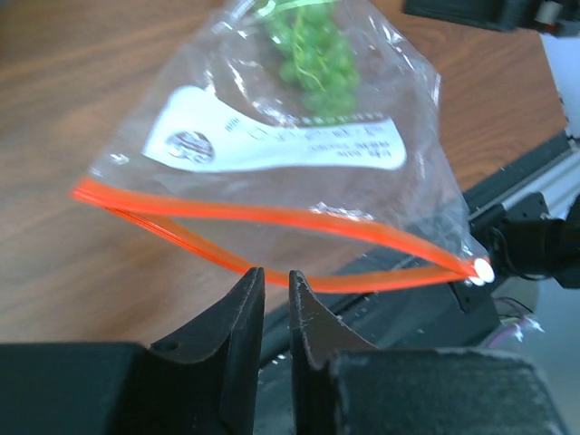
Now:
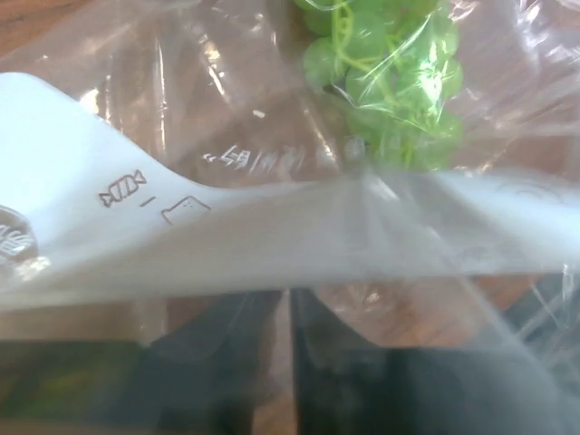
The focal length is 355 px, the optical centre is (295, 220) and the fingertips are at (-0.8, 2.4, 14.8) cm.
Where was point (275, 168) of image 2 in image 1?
[288, 121]
